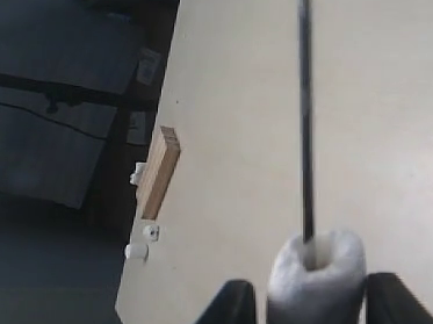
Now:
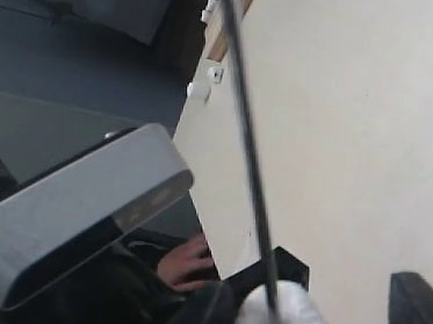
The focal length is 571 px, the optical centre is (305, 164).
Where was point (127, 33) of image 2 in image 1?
[54, 201]
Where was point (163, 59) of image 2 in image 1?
[94, 221]
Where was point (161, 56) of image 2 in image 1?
[92, 217]
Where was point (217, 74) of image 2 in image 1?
[153, 232]
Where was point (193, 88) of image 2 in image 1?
[131, 250]
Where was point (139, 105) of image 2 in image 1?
[74, 271]
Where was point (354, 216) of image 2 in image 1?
out of view
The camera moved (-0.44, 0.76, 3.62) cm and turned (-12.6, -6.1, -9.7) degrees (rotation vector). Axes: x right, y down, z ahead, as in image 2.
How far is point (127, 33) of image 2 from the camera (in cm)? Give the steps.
Match in image 1: (54, 201)
Lens distortion: small
Corrected for the turn = (54, 201) rotated by (12.6, 6.1, 9.7) degrees = (128, 39)
Parallax in y = 39 - 33 = 6 px, too small to triangulate
Estimated depth ≈ 184.5 cm
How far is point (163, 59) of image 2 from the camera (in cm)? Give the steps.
Match in image 1: (94, 221)
Lens distortion: small
Corrected for the turn = (94, 221) rotated by (12.6, 6.1, 9.7) degrees = (163, 65)
Parallax in y = 65 - 59 = 6 px, too small to triangulate
Estimated depth ≈ 186.7 cm
